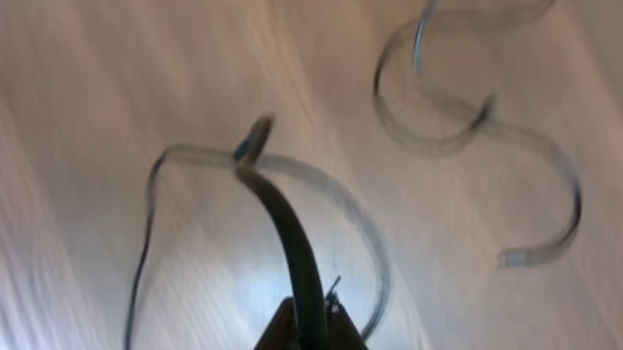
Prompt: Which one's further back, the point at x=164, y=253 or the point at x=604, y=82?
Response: point at x=604, y=82

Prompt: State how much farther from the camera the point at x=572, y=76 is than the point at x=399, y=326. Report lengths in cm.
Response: 8.3

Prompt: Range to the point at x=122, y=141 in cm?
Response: 43.8

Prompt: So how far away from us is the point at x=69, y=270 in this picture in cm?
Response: 41.7

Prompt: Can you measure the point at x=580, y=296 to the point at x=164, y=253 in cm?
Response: 48.5

